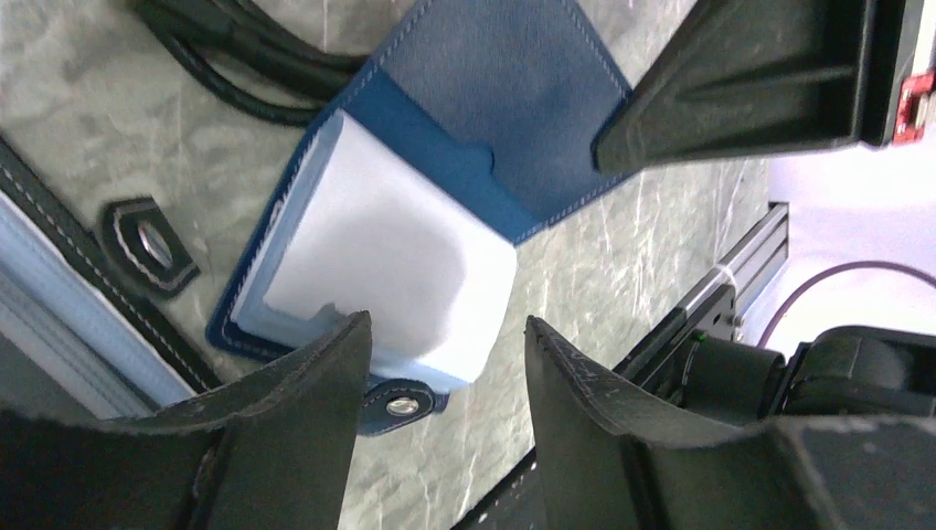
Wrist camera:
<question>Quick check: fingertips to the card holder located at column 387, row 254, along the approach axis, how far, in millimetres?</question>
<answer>21</answer>
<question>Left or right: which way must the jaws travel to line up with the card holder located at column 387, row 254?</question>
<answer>left</answer>
